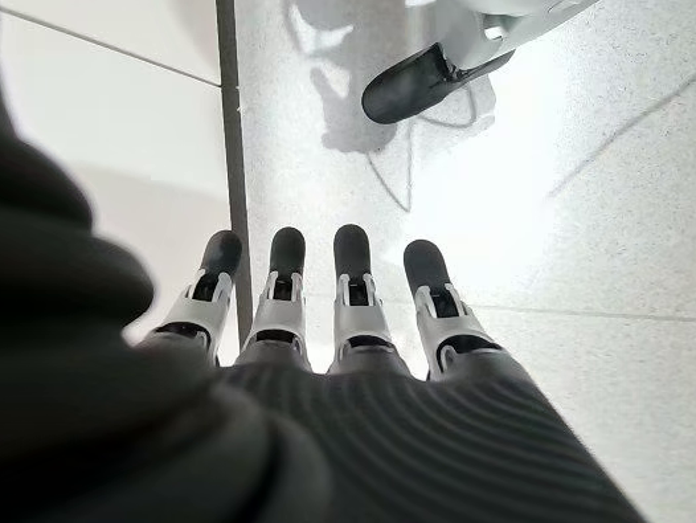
Prompt: the depth at pixel (x=647, y=372)?
[A] 31.8cm [B] 54.0cm [C] 18.7cm [D] 11.0cm
Response: [B] 54.0cm

Prompt: Estimate the distance between the camera and pixel (x=602, y=37).
[A] 101.0cm [B] 47.2cm [C] 22.1cm
Response: [B] 47.2cm

Prompt: Which lies at a shorter distance from the camera: pixel (x=176, y=25) or the floor @ (x=584, y=190)?
[A] pixel (x=176, y=25) [B] the floor @ (x=584, y=190)
Response: [A] pixel (x=176, y=25)

Prompt: Kindly provide the distance between the floor @ (x=584, y=190) and pixel (x=543, y=336).
[A] 10.6cm [B] 18.9cm [C] 33.7cm
Response: [B] 18.9cm

